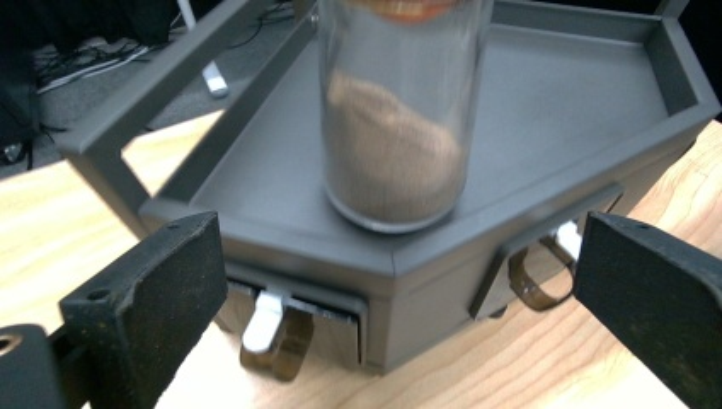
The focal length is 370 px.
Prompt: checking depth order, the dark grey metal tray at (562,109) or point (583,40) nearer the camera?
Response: dark grey metal tray at (562,109)

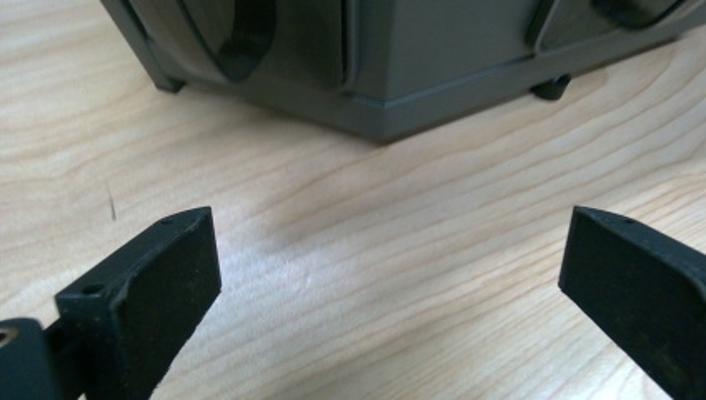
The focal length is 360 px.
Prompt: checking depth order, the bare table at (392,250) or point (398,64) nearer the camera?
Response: point (398,64)

